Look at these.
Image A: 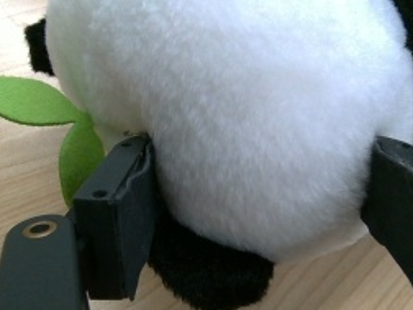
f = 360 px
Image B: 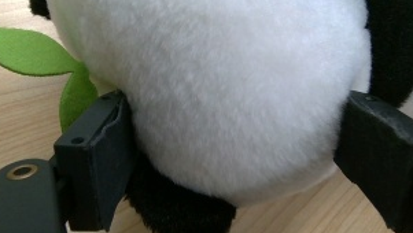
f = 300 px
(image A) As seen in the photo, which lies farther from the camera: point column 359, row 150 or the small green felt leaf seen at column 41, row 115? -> the small green felt leaf seen at column 41, row 115
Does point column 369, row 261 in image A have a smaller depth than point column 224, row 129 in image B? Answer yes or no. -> no
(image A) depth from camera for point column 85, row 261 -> 6.9cm
